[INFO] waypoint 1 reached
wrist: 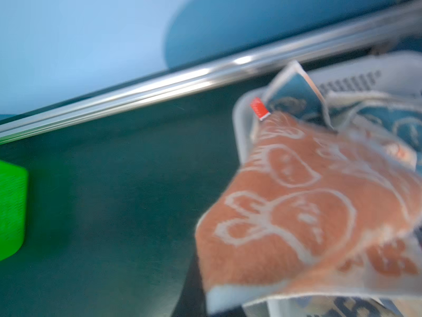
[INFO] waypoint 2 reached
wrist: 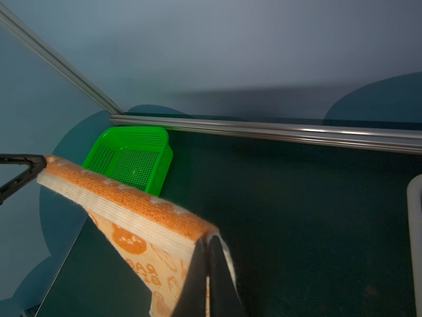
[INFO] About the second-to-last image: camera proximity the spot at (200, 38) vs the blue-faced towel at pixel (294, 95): the blue-faced towel at pixel (294, 95)
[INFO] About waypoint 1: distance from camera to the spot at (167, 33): 11.1 inches
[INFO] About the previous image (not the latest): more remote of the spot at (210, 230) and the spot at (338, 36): the spot at (338, 36)
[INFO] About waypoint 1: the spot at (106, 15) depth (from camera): 9.4 inches
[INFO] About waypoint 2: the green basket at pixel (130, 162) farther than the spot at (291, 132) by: 11.1 inches
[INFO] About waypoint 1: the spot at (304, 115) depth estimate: 11.1 inches
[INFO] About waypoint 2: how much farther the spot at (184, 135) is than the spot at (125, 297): 6.4 inches
